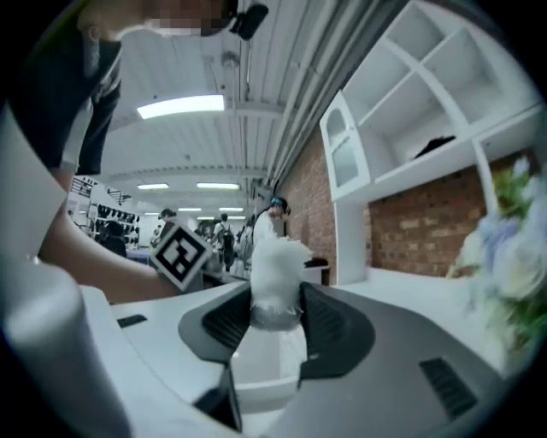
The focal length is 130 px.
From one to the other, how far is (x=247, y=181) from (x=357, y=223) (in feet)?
11.406

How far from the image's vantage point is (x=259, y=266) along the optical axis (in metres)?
0.094

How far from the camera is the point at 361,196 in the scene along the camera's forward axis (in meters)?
0.633

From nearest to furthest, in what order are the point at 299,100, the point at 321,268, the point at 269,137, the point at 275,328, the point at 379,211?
1. the point at 275,328
2. the point at 379,211
3. the point at 321,268
4. the point at 299,100
5. the point at 269,137

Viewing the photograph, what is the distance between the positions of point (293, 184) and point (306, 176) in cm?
56.7

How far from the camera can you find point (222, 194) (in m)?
3.669

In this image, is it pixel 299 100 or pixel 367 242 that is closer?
pixel 367 242

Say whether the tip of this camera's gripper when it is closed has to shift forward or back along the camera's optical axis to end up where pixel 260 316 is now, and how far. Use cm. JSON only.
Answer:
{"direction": "back", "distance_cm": 2.3}

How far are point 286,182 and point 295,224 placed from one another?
3.542ft

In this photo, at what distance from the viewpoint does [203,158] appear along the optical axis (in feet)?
8.411

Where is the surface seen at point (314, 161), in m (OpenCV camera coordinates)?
(0.477, -0.757, 1.547)

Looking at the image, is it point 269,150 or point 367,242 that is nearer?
point 367,242

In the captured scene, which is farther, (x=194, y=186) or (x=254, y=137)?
(x=194, y=186)

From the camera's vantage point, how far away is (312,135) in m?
1.543

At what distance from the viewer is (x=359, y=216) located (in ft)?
2.454

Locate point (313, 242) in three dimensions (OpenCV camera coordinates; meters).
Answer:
(0.455, 0.287, 1.581)

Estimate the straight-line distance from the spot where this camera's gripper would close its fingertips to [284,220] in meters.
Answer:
2.794

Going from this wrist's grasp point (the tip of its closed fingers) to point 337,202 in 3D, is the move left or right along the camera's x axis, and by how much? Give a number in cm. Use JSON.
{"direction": "right", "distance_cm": 36.6}

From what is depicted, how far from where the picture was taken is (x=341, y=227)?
2.319ft

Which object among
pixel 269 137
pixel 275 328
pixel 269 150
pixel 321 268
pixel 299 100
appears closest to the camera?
pixel 275 328

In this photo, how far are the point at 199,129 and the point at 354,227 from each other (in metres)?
2.626

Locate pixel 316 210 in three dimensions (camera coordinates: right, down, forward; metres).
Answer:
(0.478, -0.108, 1.518)

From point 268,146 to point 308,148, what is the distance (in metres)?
1.032

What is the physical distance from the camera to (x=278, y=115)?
144.1 centimetres

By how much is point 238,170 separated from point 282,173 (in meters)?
1.144

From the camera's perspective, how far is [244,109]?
1340 millimetres

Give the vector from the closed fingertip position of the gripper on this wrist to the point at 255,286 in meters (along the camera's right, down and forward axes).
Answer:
(-0.010, -0.002, -0.015)
